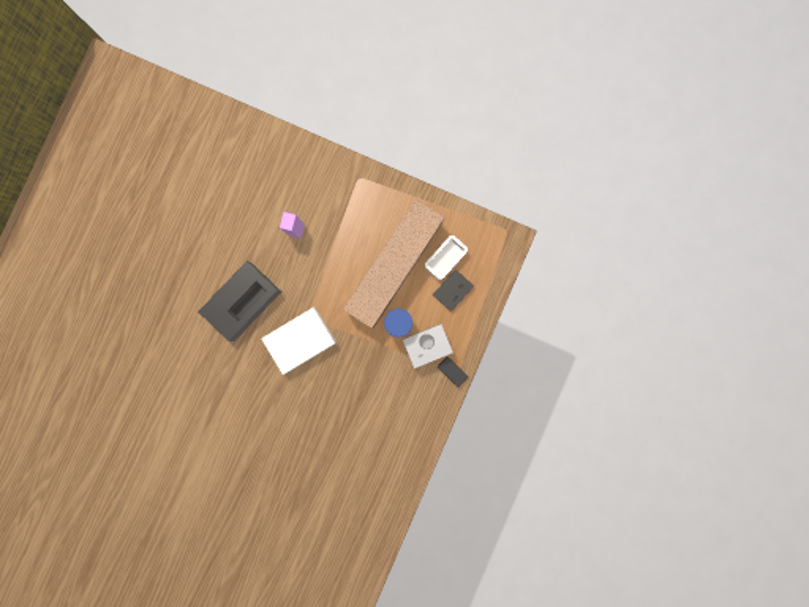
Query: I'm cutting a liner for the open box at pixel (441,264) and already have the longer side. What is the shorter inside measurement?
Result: about 3.1 cm
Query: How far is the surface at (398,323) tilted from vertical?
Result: about 90 degrees
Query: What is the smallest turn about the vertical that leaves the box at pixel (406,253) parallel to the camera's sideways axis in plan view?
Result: about 57 degrees
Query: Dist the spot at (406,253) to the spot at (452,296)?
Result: about 12.7 cm
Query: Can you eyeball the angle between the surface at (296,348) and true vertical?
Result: about 90 degrees
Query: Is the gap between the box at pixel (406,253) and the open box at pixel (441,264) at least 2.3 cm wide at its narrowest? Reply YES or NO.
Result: NO
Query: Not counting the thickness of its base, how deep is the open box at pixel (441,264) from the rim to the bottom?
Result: about 2.3 cm
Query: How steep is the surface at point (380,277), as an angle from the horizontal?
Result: about 0 degrees
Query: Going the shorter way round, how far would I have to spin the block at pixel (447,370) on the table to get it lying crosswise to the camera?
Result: about 44 degrees
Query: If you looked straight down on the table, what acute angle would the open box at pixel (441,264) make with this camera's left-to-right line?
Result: about 48 degrees
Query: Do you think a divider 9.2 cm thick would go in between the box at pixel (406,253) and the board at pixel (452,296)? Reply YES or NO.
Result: NO
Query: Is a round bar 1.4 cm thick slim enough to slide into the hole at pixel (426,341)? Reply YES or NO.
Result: YES
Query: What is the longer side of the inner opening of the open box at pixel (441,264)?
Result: about 6.4 cm
